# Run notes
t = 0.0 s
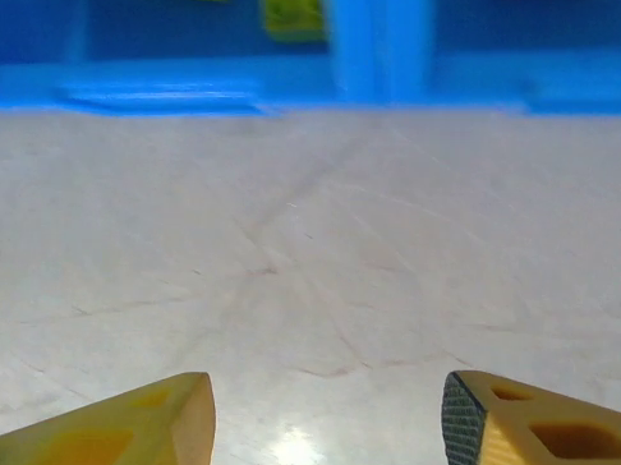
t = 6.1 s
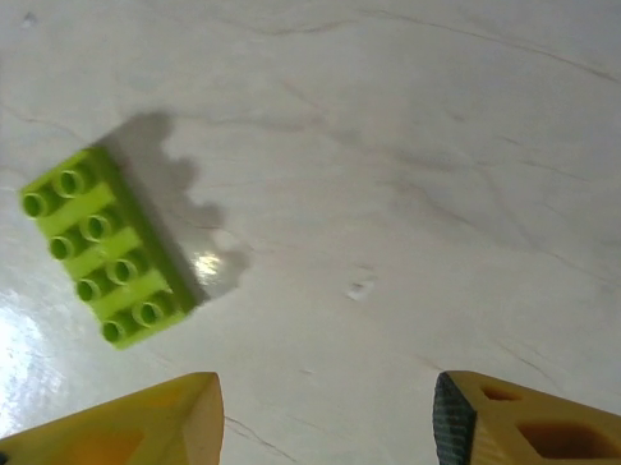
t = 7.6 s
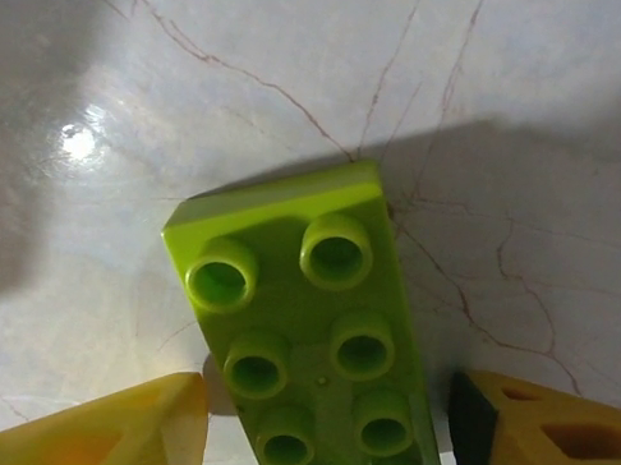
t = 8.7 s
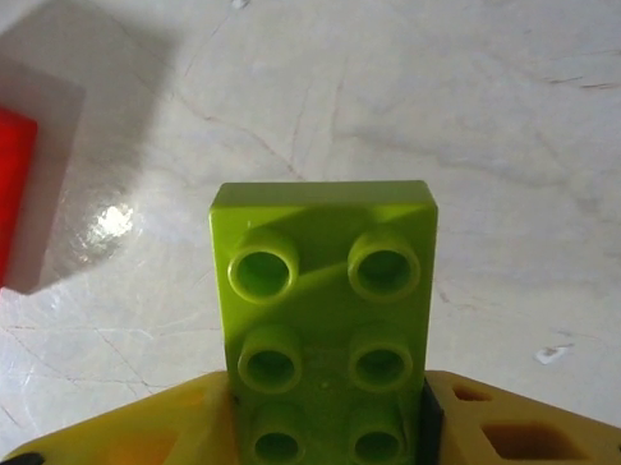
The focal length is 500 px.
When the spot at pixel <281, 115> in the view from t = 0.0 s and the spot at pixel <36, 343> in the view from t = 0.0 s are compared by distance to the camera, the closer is the spot at pixel <281, 115> in the view from t = 0.0 s.
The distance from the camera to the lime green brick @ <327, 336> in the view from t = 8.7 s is 7.7 centimetres.
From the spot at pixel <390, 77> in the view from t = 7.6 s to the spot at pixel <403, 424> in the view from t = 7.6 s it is 5.3 centimetres.
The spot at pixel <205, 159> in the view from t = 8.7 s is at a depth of 14.1 centimetres.
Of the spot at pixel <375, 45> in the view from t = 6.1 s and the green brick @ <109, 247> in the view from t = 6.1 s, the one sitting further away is the green brick @ <109, 247> in the view from t = 6.1 s.
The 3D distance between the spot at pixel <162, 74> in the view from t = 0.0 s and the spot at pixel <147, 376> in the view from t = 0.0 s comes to 14.6 centimetres.
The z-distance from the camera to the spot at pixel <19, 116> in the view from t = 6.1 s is 16.9 centimetres.
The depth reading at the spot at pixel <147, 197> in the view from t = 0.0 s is 23.0 centimetres.
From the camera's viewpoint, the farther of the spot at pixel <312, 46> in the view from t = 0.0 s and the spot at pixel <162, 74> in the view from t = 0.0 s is the spot at pixel <312, 46> in the view from t = 0.0 s.
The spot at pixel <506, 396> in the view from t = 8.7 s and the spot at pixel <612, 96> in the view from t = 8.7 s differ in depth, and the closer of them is the spot at pixel <506, 396> in the view from t = 8.7 s.
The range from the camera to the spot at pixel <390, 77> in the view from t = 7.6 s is 6.9 centimetres.
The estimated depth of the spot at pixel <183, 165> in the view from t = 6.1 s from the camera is 16.2 centimetres.
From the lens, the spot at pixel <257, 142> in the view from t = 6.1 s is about 15.5 centimetres away.
